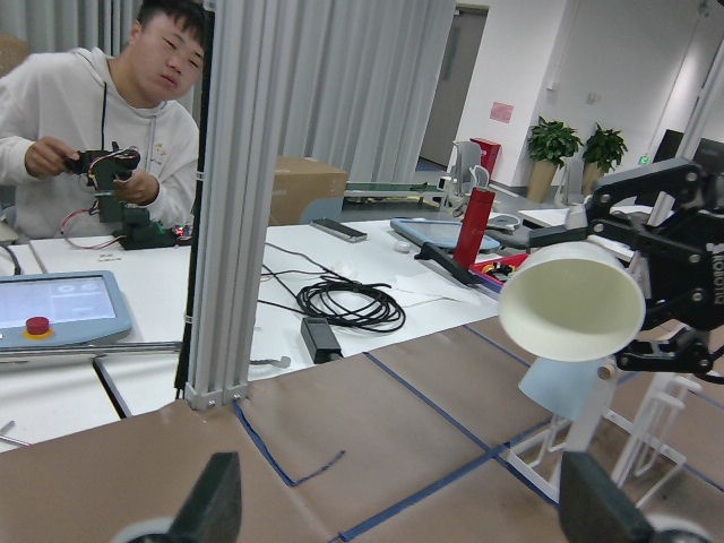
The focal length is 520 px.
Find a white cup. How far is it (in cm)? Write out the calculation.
Position in the image: (571, 306)
Edges: (528, 256), (610, 354)
Span in pixels = sqrt((610 - 528)^2 + (354 - 256)^2) = 128 px
Real span ≈ 8.8 cm
Distance = focal length * real span / span in pixels = 520 * 8.8 / 128 = 35.8 cm
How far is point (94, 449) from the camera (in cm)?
51.3
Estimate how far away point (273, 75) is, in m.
0.475
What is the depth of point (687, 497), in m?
0.636
